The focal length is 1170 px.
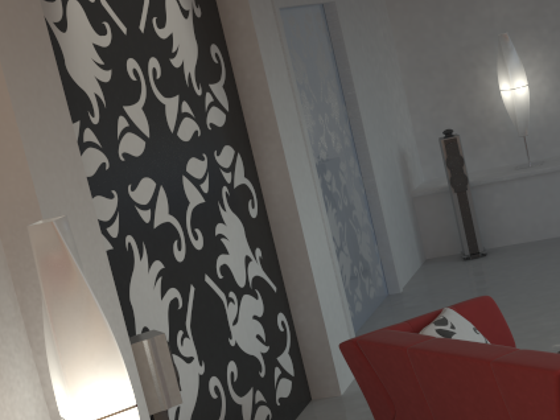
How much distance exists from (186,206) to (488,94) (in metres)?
5.47

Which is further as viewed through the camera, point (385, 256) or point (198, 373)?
point (385, 256)

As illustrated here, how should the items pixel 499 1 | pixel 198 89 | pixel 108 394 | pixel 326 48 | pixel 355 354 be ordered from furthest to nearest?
pixel 499 1, pixel 326 48, pixel 198 89, pixel 355 354, pixel 108 394

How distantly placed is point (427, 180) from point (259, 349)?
4.91m

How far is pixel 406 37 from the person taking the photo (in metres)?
11.1

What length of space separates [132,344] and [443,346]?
4.49 feet

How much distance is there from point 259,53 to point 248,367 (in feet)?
6.20

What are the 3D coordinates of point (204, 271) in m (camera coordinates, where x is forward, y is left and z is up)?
(6.29, 0.40, -0.33)

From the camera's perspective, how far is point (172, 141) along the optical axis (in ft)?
20.4

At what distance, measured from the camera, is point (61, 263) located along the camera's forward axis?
4.24 metres

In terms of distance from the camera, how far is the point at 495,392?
492 cm

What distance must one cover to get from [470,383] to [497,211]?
570cm

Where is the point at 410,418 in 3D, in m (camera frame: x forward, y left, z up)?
(5.64, -0.63, -1.01)

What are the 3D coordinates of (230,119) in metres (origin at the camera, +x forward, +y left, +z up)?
(7.00, 0.29, 0.54)

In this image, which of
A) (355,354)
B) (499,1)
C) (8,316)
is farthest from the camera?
(499,1)

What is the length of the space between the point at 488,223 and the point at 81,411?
273 inches

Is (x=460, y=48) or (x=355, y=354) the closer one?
(x=355, y=354)

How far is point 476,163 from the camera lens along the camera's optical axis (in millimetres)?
11161

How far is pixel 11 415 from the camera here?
14.8 ft

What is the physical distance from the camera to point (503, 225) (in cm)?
1059

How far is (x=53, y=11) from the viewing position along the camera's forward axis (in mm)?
5309

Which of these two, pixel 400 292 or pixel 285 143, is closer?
pixel 285 143

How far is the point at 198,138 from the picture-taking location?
21.4ft
